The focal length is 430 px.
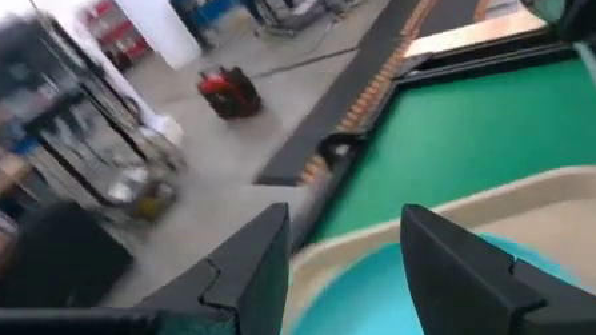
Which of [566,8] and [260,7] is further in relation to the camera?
[260,7]

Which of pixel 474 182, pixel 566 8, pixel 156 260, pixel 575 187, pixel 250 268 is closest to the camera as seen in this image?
pixel 250 268

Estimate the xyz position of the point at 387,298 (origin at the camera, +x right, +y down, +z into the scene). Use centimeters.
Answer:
(7.8, 11.4, 38.1)

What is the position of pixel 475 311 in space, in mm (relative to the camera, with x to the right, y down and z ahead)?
(29, 23, 70)

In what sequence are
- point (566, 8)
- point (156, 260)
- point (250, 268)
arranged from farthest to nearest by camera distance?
point (156, 260)
point (566, 8)
point (250, 268)

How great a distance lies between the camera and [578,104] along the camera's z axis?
0.450 m

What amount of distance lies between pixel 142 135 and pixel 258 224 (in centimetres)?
367.4

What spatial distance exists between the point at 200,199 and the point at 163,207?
40.3cm

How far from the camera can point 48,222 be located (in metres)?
2.313

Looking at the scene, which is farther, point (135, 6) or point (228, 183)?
point (135, 6)

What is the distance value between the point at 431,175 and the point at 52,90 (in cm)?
329.0

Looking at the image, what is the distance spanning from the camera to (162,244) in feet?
8.972

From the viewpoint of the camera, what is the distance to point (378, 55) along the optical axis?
3.067 m

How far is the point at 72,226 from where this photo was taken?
2.397 metres

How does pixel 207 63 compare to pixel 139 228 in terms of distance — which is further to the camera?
pixel 207 63

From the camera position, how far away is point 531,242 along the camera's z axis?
35.9cm

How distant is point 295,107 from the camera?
321.1cm

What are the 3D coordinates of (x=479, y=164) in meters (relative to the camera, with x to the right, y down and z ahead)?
(0.198, -0.003, 0.467)

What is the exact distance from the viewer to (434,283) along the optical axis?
0.281 feet

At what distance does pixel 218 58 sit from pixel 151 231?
10.651 feet

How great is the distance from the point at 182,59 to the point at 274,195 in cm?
389.4

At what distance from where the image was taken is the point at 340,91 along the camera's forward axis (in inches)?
116.48

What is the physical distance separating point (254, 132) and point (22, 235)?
1621mm
